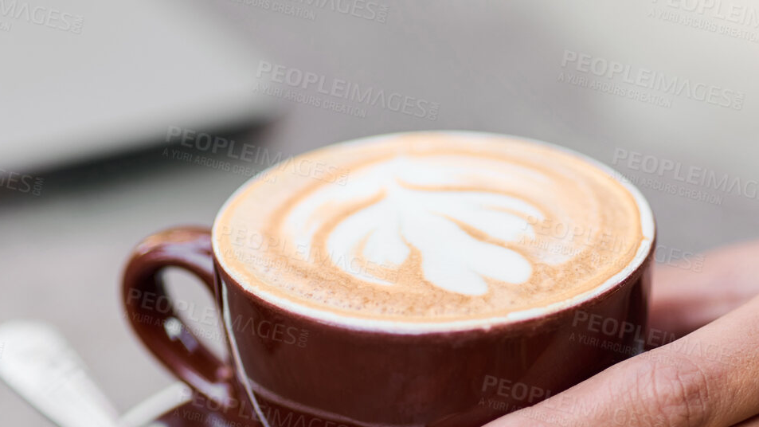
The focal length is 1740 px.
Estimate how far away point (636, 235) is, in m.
0.357
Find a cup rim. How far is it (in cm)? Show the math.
Position in the image: (468, 323)
Edge pixels: (225, 276), (655, 239)
Size in the image = √((655 - 225)² + (276 - 239)²) = 432 px
Physical size ≈ 8.1 cm
Distance = focal length · physical size / size in the image = 1740 · 8.1 / 432 = 32.6 cm
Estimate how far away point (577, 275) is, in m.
0.343
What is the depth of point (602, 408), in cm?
33.9
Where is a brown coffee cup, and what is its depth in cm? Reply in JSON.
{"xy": [369, 396], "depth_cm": 33.0}
